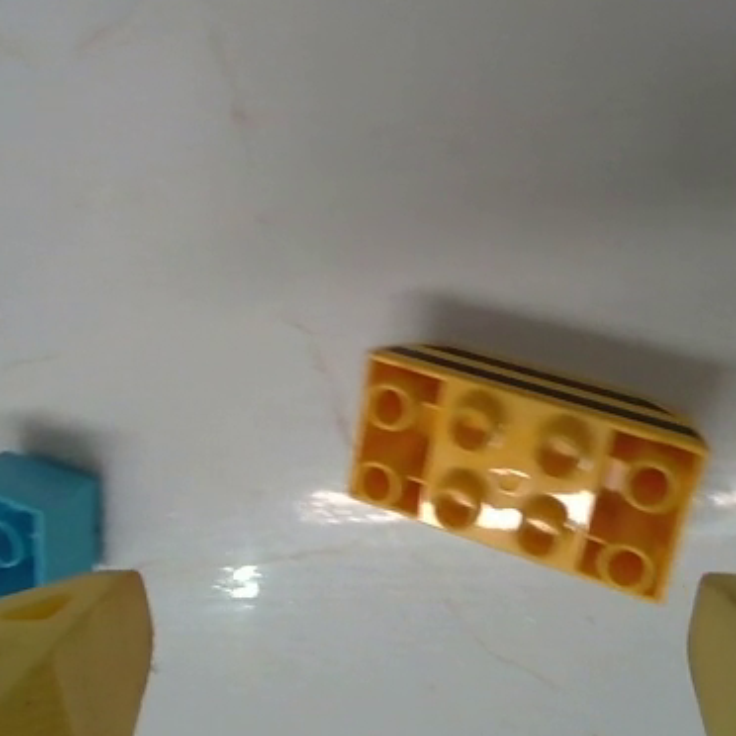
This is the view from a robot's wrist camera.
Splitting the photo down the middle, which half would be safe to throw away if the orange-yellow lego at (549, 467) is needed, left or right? Left
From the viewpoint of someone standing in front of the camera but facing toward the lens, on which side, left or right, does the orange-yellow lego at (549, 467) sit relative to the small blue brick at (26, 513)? Left
